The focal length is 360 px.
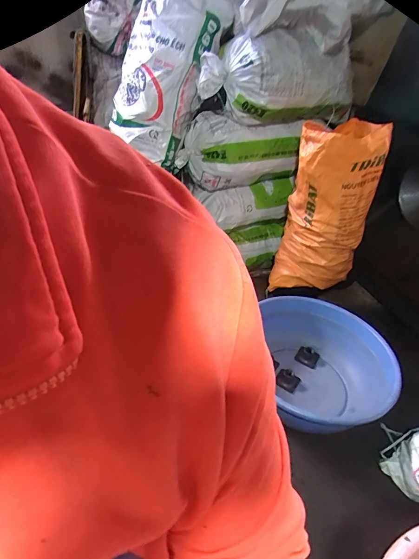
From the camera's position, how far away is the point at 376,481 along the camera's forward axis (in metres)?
1.288

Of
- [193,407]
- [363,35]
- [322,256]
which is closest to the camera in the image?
[193,407]

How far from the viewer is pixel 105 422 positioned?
147mm

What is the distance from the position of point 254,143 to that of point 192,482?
5.503 feet

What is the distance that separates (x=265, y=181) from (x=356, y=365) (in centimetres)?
99.4

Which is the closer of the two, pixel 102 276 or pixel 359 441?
pixel 102 276

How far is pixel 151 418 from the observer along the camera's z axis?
15.2cm

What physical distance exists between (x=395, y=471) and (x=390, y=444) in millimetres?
109

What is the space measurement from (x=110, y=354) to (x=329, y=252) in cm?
161.7

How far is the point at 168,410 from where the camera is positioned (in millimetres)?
155

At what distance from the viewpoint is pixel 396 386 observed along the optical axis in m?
1.406

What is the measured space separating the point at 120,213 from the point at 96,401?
7.9 centimetres

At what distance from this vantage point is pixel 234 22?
1.683m

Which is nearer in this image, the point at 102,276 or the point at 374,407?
the point at 102,276

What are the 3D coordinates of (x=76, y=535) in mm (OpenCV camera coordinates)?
(-53, 102, 143)

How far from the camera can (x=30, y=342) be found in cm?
11.6

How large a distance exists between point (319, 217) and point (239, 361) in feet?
4.782

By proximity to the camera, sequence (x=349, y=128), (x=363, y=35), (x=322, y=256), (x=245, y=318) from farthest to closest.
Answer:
1. (x=363, y=35)
2. (x=349, y=128)
3. (x=322, y=256)
4. (x=245, y=318)

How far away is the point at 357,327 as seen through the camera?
1.576 meters

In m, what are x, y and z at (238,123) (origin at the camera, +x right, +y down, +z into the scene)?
(0.127, -0.693, 1.591)

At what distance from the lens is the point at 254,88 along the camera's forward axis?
1.471 m

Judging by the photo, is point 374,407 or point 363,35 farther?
point 363,35

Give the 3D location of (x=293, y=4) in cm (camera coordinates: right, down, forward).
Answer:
(35.1, -114.3, 149.4)
